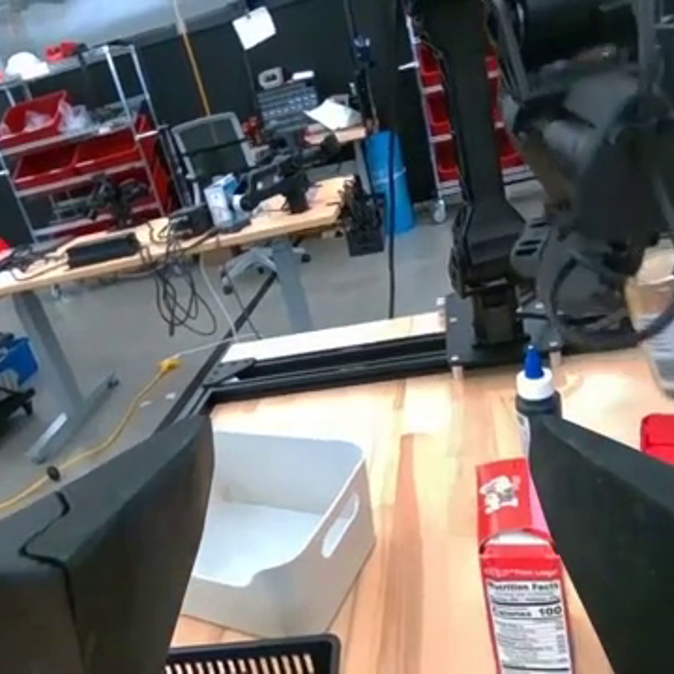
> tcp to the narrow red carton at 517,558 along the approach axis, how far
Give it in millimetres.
To be level with the narrow red carton at 517,558, the gripper must still advance 139 millimetres.
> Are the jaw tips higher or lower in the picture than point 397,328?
In the picture, the jaw tips appear lower than point 397,328.
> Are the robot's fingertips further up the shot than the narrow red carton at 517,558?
Yes.
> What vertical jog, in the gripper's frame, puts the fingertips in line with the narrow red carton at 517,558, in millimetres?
The gripper's vertical error to the narrow red carton at 517,558, expressed in its own frame, is 139 millimetres down.
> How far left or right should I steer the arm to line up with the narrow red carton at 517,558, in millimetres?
For the fingers to line up with the narrow red carton at 517,558, the hand should shift 83 millimetres to the right.
